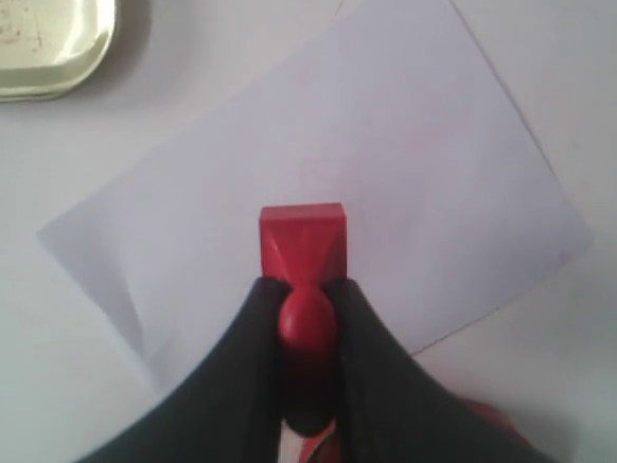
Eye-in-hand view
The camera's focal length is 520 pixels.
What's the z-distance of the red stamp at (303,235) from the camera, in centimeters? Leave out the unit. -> 11.3
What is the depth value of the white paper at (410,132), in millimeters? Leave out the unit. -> 167
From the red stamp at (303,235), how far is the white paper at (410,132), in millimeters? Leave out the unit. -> 72
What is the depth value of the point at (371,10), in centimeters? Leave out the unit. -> 16.1
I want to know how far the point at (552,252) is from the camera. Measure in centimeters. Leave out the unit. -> 17.3
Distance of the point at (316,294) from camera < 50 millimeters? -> no
